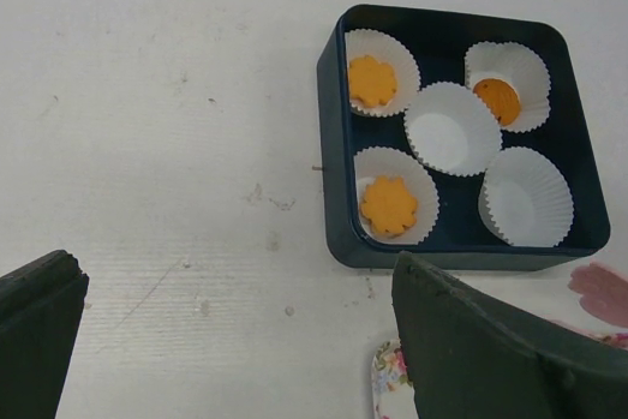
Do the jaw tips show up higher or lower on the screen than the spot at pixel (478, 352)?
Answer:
higher
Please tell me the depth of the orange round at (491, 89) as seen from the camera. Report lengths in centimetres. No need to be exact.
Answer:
approx. 43cm
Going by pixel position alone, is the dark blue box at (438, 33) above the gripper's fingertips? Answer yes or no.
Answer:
yes
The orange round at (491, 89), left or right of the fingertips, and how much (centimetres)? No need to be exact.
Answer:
right: 20cm
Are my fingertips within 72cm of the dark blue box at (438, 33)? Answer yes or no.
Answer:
yes
